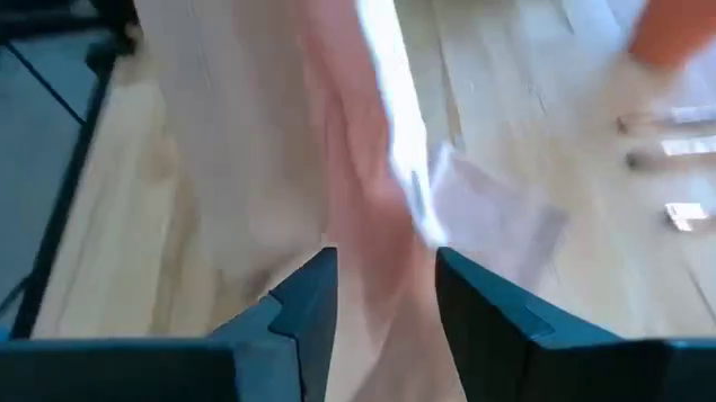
**what is distance of the spot at (177, 199) to the camera
Give it in centimeters. Answer in JSON.**
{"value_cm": 32.5}

**How far off is the spot at (473, 114) from whoever took this picture (centimeters)? Answer in JSON.**
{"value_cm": 33.6}

**From this vantage point, how far off is the spot at (80, 158) (centimeters)? Answer in JSON.**
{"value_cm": 35.9}

